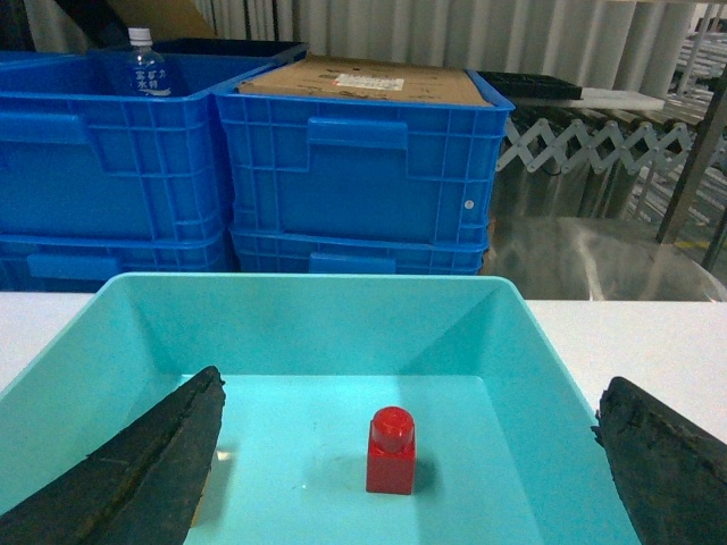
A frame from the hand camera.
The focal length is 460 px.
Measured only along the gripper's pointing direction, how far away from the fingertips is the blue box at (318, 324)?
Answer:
About 23.5 cm.
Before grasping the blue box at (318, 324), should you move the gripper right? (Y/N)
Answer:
N.
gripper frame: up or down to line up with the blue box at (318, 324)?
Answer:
Down.
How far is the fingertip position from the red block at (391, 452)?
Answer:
About 20.1 cm.
